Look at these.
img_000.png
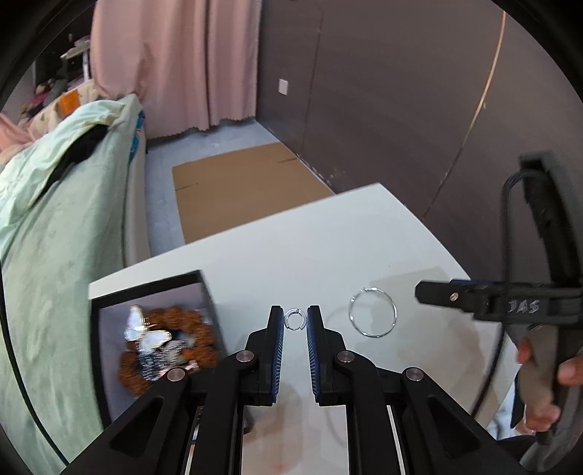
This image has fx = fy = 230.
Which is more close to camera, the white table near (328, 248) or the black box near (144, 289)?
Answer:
That's the black box.
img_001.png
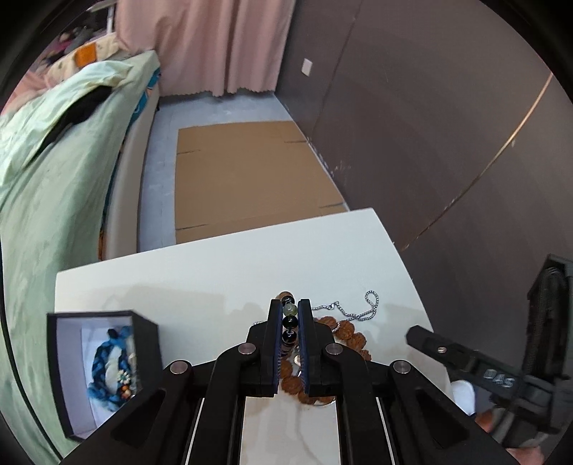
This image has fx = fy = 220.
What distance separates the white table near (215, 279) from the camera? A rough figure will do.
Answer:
It's about 8 inches away.
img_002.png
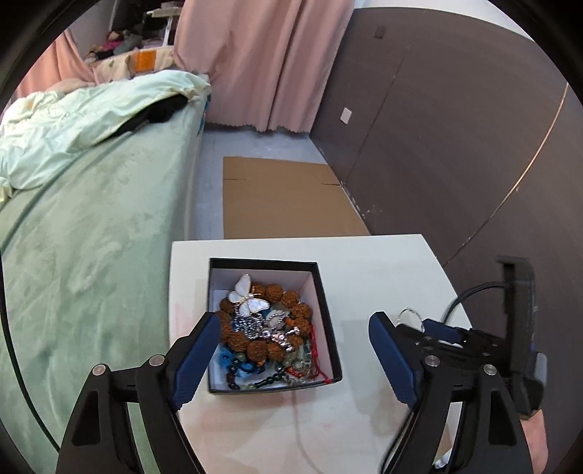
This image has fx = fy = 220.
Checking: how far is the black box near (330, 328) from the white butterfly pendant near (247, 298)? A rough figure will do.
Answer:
About 3 inches, straight-line.
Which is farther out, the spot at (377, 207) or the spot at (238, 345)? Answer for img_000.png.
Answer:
It would be the spot at (377, 207).
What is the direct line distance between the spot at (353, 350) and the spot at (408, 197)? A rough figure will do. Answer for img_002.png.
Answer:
Roughly 32 inches in a straight line.
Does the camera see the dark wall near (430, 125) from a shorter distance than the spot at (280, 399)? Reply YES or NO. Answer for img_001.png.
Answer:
NO
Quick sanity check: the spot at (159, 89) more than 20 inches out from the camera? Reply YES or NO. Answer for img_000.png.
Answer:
YES
